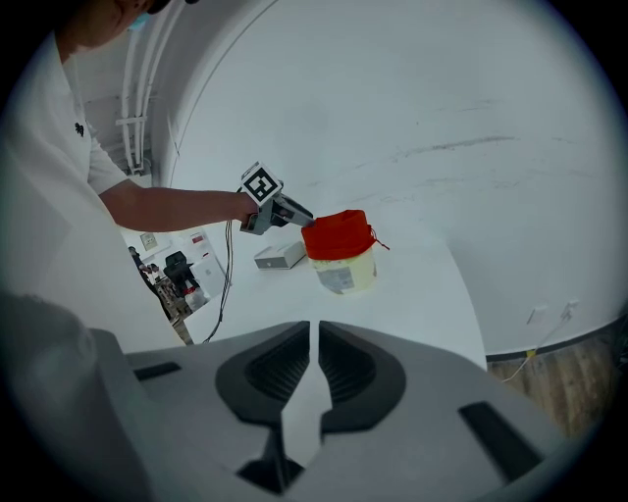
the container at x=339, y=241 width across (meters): 0.16
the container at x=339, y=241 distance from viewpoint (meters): 0.33
